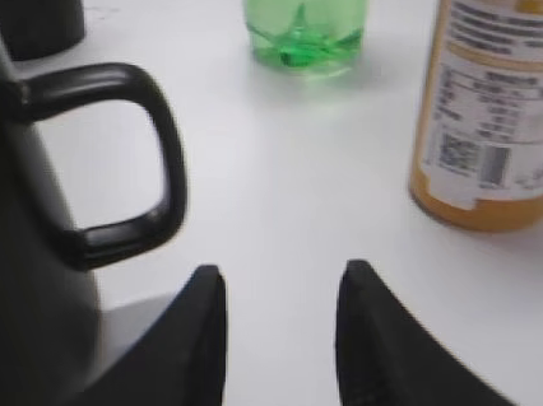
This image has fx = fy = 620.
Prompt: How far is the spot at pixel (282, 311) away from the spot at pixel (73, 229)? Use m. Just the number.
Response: 0.061

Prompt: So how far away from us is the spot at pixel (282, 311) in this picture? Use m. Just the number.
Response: 0.178

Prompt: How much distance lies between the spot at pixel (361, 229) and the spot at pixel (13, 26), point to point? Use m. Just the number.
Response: 0.212

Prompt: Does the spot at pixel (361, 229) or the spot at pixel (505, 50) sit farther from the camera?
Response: spot at pixel (361, 229)

